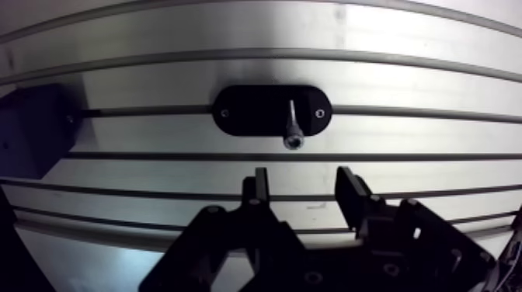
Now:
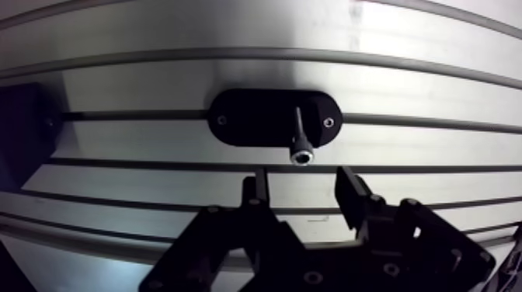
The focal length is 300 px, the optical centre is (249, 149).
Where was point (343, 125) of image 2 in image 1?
[333, 116]
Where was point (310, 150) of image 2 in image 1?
[300, 135]
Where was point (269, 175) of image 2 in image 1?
[269, 167]
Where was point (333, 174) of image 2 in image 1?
[329, 163]
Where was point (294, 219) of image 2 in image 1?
[293, 206]
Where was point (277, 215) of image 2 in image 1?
[278, 202]
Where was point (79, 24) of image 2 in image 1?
[97, 31]
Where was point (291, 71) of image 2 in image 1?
[285, 68]
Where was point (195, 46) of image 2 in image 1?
[199, 48]
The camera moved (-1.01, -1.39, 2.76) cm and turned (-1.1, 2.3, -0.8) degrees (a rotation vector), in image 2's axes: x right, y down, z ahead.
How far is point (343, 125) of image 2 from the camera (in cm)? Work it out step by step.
Same point in image 1: (333, 116)
Lens distortion: small
With the camera's turn undone = (333, 116) rotated by (1.1, -2.3, 0.8) degrees = (321, 112)
Shift in x = 321 - 343 = -22 px
Pixels from centre = 321 - 249 = 72 px
Depth = (focal length * move right - pixels from centre * move ahead) / shift = (300 * (-1.01) - 72 * 2.76) / (-22) = (-303 - 198.72) / (-22) = -501.72 / (-22) = 22.8 cm
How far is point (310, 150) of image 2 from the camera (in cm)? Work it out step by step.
Same point in image 1: (300, 135)
Lens distortion: small
With the camera's turn undone = (300, 135) rotated by (1.1, -2.3, 0.8) degrees = (288, 130)
Shift in x = 288 - 310 = -22 px
Pixels from centre = 288 - 249 = 39 px
Depth = (focal length * move right - pixels from centre * move ahead) / shift = (300 * (-1.01) - 39 * 2.76) / (-22) = (-303 - 107.64) / (-22) = -410.64 / (-22) = 18.7 cm
